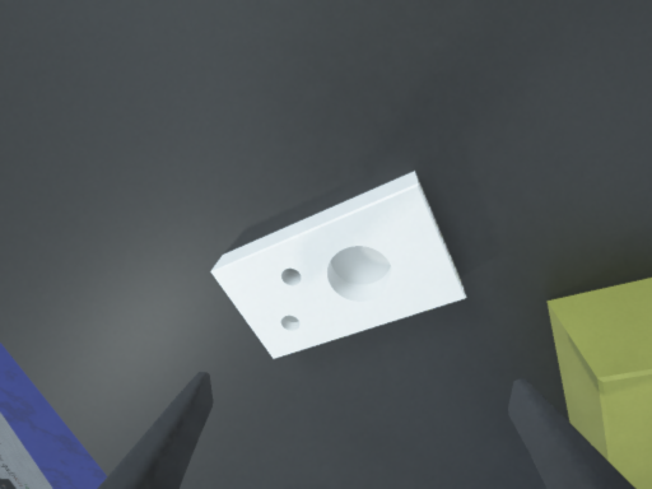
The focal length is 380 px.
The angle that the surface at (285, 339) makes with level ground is 0°.
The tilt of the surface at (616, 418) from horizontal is 0°.
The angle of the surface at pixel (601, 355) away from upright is 0°.
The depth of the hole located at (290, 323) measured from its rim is 0.4 centimeters.
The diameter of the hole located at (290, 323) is 0.7 centimeters.
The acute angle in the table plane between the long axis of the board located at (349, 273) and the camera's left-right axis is 27°.
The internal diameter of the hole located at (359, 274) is 2.0 centimeters.
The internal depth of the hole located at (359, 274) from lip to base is 1.0 centimeters.
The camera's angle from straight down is 29°.
